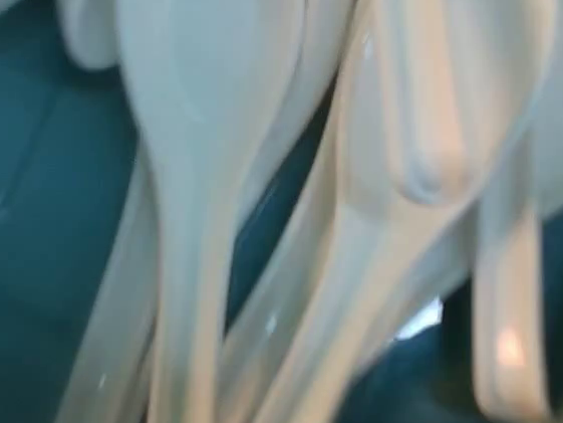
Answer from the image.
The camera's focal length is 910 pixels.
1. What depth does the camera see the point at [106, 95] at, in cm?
22.0
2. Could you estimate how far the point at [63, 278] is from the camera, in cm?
21.7
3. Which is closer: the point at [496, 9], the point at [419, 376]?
point at [496, 9]
